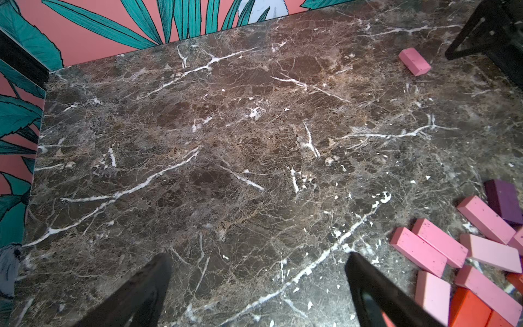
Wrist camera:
1. is the crosswise light pink block seen at (425, 229) more right than the gripper fingers
True or false?
True.
2. How far forward along the gripper's axis does the crosswise light pink block seen at (425, 229) sit relative to the gripper's fingertips?
12.8 cm.
